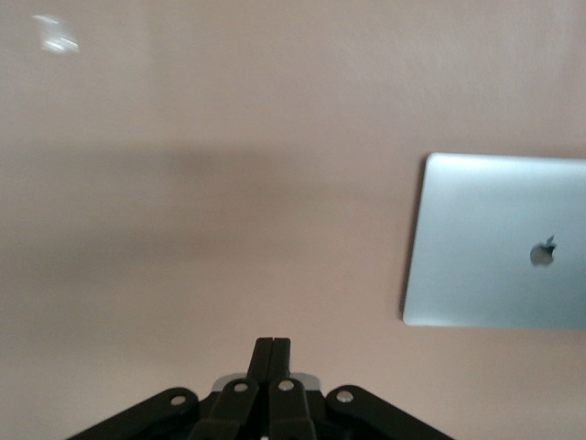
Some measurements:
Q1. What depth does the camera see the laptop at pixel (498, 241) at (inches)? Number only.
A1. 16.2

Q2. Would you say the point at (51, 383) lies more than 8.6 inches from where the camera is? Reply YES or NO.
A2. YES

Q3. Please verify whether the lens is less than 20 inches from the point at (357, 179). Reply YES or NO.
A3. YES

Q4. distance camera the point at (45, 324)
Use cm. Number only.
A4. 45.1

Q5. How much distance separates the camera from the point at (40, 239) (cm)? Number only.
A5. 41.4

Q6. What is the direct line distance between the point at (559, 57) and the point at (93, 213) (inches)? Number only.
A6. 20.6

